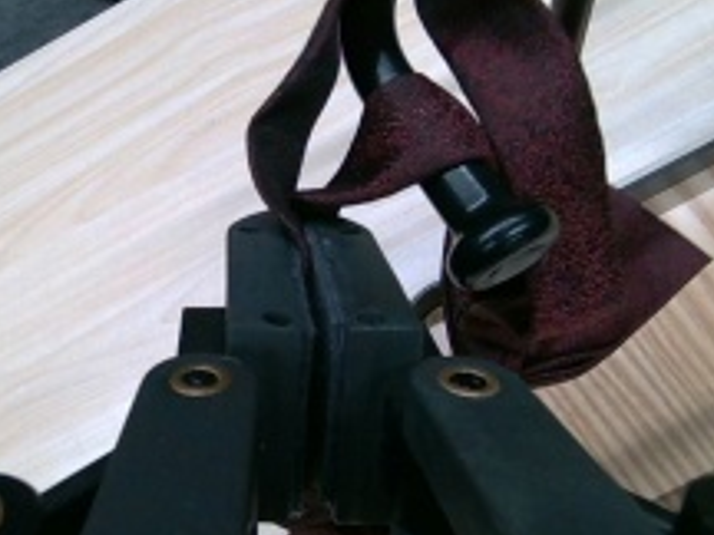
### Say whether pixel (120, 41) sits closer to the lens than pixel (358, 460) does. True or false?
False

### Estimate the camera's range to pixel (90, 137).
About 33 cm from the camera.

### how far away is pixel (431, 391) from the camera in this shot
That's 8 cm.

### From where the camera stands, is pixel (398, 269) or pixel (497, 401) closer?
It's pixel (497, 401).

